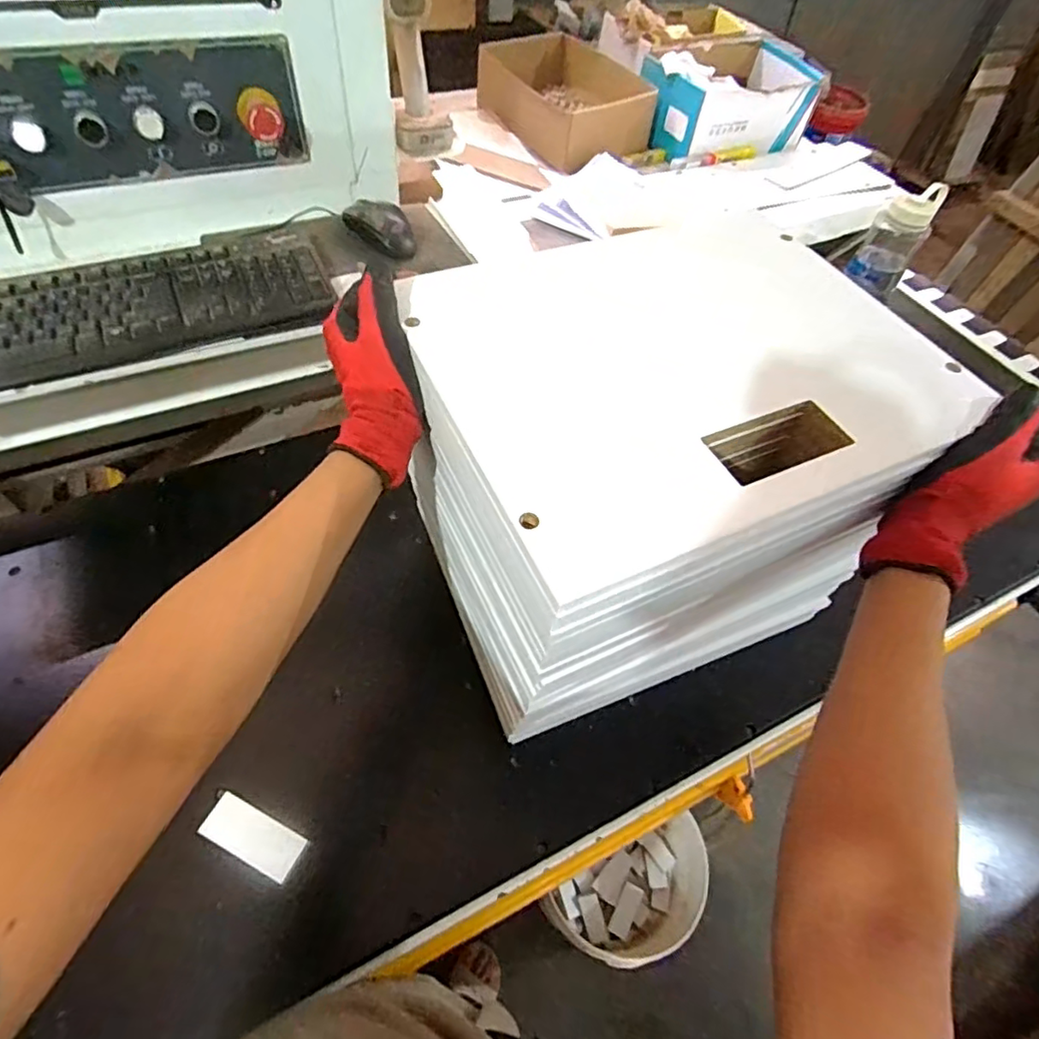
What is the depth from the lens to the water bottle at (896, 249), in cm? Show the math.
Edge pixels: (942, 183), (871, 295)
Real size across the view ≈ 22.7 cm
Size in pixels = √((942 - 871)² + (295 - 183)²) = 133 px
Focal length ≈ 580 px
Depth = focal length × real size / size in pixels = 580 × 22.7 / 133 = 99.0 cm
